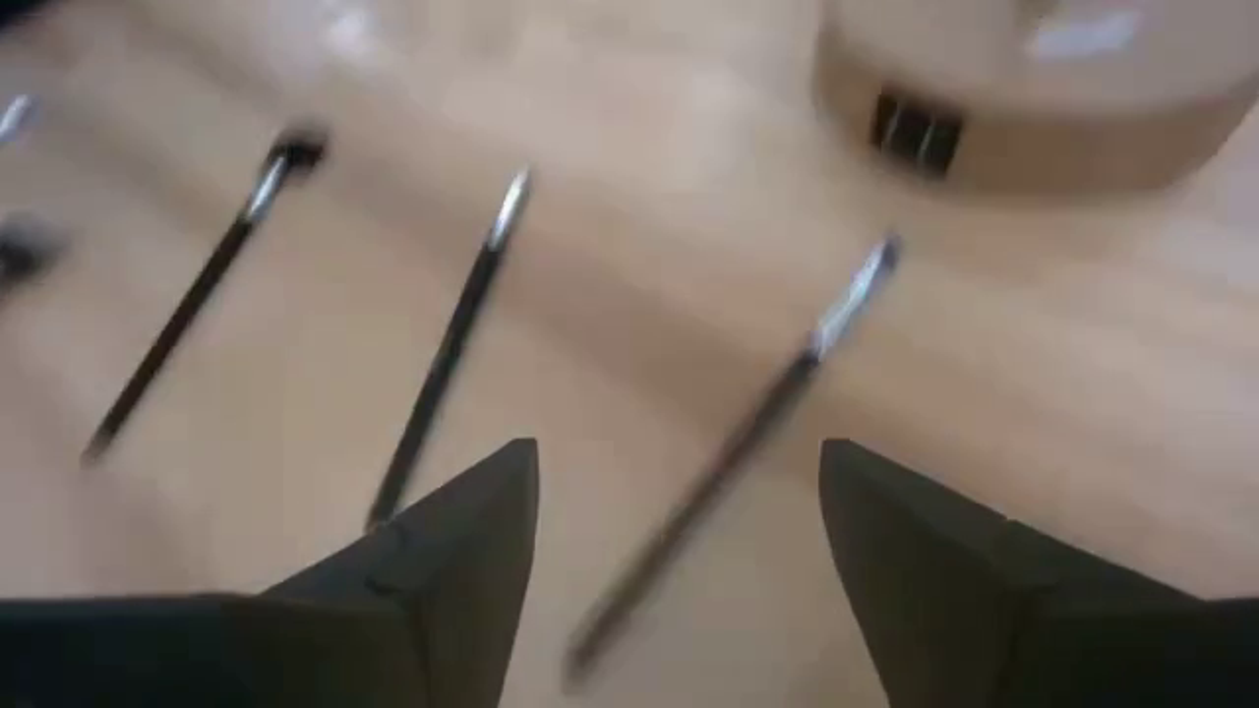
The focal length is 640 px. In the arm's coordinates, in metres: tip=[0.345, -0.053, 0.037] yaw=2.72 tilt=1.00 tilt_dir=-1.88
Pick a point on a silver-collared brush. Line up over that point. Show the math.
Silver-collared brush: at (728, 463)
Where the gripper would land: (705, 568)
Gap right in the image: about 0.009 m
Gap up in the image: about 0.027 m
Image right, in the arm's axes = (cos(yaw), sin(yaw)) = (cos(2.72), sin(2.72)) = (-0.912, 0.409)
Image up, in the arm's axes = (-sin(yaw), cos(yaw)) = (-0.409, -0.912)
Move = gap right * image right + gap up * image up = 0.009 * (-0.912, 0.409) + 0.027 * (-0.409, -0.912) = (-0.019, -0.021) m
Goal = tip + move = (0.345, -0.053) + (-0.019, -0.021) = (0.326, -0.074) m
Length of the move = sqrt((-0.019)^2 + (-0.021)^2) = 0.028 m
Already lined up (within 0.02 m)? 0.028 >= 0.02, so no
